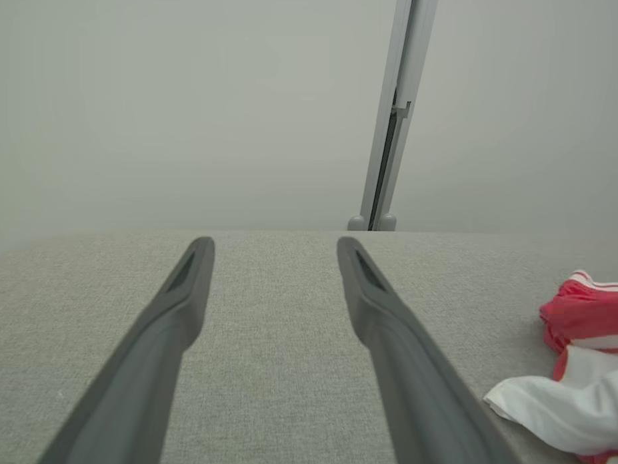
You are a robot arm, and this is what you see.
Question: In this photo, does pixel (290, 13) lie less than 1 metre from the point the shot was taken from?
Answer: yes

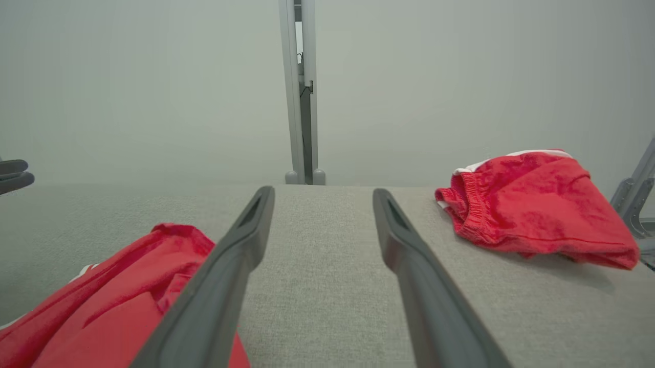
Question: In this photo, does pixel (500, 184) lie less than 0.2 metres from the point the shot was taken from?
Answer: no

